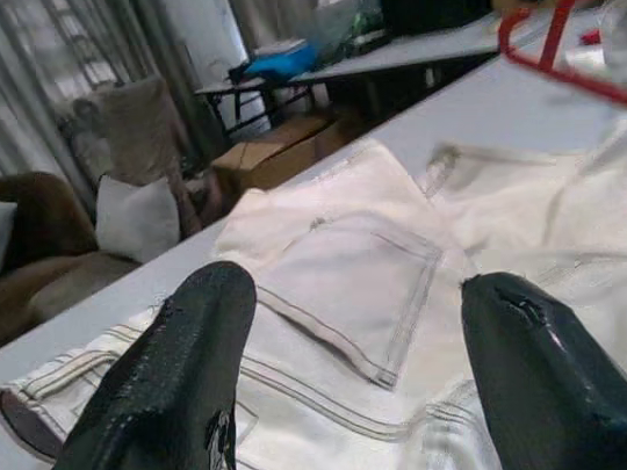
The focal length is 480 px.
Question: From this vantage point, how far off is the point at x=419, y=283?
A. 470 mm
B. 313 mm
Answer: B

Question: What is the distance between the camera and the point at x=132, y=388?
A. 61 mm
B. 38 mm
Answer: A

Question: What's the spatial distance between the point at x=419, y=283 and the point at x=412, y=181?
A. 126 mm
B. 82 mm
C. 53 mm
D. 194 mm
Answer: D

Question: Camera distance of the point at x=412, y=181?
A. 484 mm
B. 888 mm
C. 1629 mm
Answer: A

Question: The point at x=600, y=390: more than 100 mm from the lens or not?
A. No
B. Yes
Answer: A

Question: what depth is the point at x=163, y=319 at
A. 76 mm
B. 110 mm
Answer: A

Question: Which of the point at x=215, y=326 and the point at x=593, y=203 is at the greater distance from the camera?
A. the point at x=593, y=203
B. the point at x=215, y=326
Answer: A

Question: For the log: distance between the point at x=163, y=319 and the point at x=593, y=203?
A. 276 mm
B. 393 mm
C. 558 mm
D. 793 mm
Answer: B

